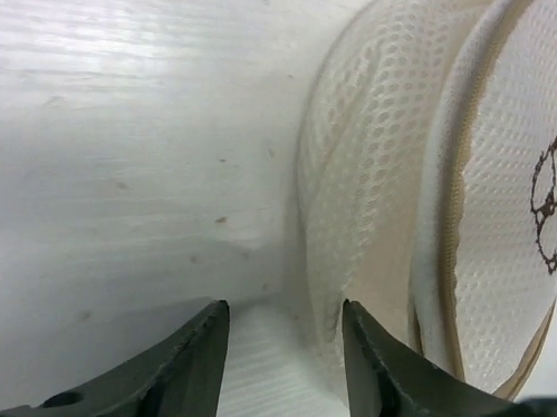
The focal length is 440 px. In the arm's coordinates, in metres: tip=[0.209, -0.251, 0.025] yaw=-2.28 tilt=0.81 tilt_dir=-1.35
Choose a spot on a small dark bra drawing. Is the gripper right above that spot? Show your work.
Small dark bra drawing: at (543, 212)
Where the gripper would land: (267, 295)
Offset right in the picture: about 0.089 m
Offset up in the picture: about 0.032 m
Picture right, in the arm's axes = (cos(yaw), sin(yaw)) = (cos(-2.28), sin(-2.28)) = (-0.651, -0.759)
Picture up, in the arm's axes = (-sin(yaw), cos(yaw)) = (0.759, -0.651)
Move = offset right * picture right + offset up * picture up = 0.089 * (-0.651, -0.759) + 0.032 * (0.759, -0.651) = (-0.034, -0.088) m
New position = tip + move = (0.209, -0.251) + (-0.034, -0.088) = (0.175, -0.339) m
Distance to move = sqrt((-0.034)^2 + (-0.088)^2) = 0.094 m
Lined up (within 0.02 m)? 0.094 >= 0.02, so no
